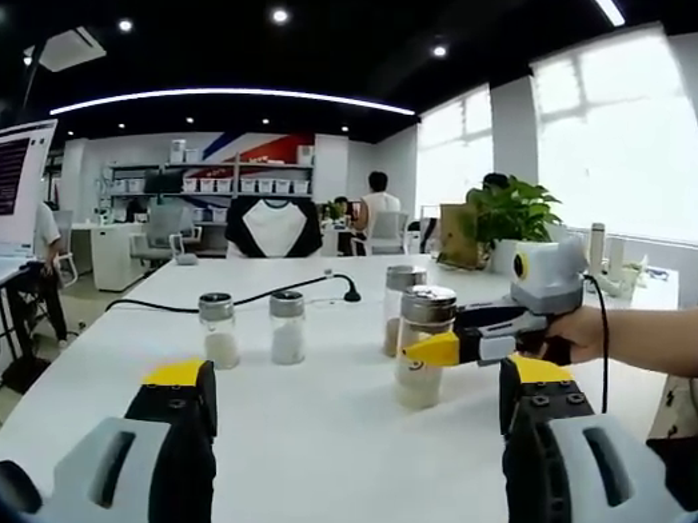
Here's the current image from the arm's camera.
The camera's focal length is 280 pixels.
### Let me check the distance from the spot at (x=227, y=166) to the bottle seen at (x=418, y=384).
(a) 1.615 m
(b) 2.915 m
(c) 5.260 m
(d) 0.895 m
c

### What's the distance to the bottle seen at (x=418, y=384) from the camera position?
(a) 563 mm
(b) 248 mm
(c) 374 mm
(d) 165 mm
b

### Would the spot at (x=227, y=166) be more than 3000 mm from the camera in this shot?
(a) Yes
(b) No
a

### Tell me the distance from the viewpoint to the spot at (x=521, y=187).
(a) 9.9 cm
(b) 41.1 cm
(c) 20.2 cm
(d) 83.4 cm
d

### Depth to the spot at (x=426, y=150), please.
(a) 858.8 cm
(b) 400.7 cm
b

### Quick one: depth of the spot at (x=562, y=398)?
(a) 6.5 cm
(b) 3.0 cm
a

